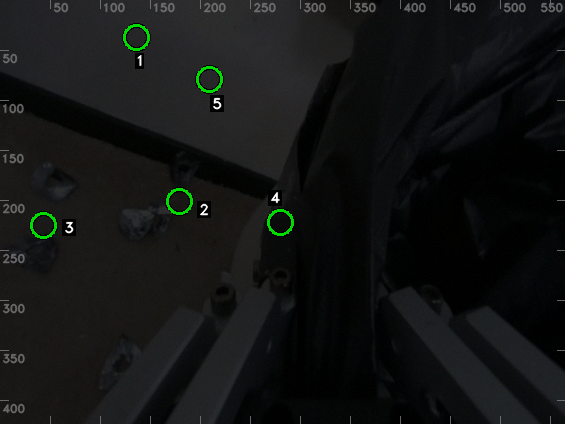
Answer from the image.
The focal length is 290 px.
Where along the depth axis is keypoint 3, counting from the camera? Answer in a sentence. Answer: From the lens, keypoint 3 is about 467 mm away.
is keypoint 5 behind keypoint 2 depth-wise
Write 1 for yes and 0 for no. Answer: 0
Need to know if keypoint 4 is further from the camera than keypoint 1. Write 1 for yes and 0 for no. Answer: 0
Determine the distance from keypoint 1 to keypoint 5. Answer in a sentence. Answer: distance from keypoint 1 to keypoint 5 is roughly 121 mm
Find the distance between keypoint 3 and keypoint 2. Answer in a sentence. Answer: distance from keypoint 3 to keypoint 2 is roughly 224 mm
